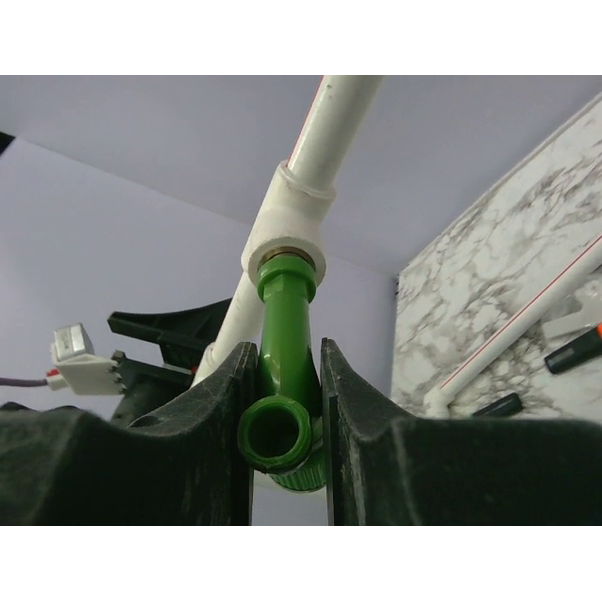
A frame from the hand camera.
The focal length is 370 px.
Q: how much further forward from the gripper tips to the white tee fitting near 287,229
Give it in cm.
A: About 4.8 centimeters.
